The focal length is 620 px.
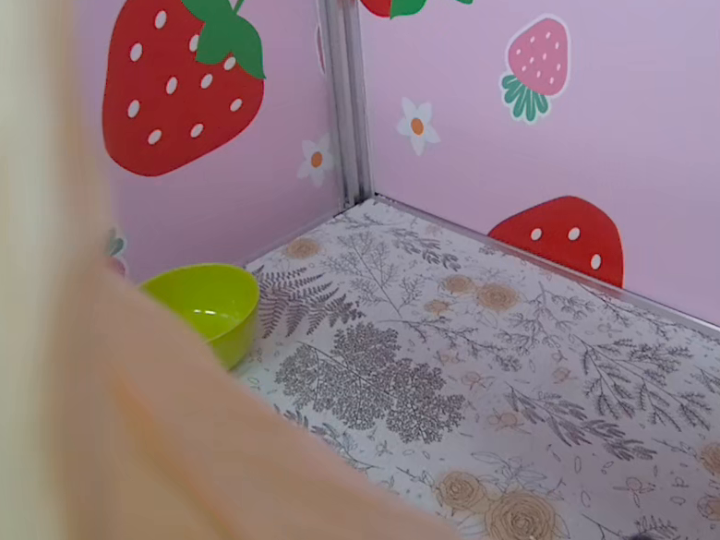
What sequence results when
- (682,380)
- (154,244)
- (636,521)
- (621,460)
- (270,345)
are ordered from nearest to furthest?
(636,521), (621,460), (682,380), (270,345), (154,244)

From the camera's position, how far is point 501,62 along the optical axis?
58.5 cm

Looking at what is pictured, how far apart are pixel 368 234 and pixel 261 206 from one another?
5.28 inches

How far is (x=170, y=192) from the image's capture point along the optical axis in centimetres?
64.4

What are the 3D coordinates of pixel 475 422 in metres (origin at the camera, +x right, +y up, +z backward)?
(0.085, -0.100, -0.445)

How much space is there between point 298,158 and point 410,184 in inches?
5.37

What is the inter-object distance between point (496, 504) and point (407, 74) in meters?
0.448

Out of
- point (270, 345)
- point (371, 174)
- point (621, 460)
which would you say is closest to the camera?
point (621, 460)

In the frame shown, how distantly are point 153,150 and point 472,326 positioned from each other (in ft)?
1.132

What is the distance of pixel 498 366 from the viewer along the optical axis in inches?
19.24

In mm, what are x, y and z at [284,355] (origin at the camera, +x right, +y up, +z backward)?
(-59, -65, -526)

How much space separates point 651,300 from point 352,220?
327 millimetres

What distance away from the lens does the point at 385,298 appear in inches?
22.80

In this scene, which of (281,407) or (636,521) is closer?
(636,521)

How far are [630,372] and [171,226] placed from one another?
18.06 inches

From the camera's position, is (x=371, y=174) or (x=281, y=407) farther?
(x=371, y=174)

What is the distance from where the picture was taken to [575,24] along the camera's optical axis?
1.687 ft

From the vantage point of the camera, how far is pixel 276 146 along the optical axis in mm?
713

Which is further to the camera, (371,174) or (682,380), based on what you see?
(371,174)

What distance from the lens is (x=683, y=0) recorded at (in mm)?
444

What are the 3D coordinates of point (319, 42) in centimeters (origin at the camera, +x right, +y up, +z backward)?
(-4.4, 24.8, -70.6)

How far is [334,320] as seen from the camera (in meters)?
0.559

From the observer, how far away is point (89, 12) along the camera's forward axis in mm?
538
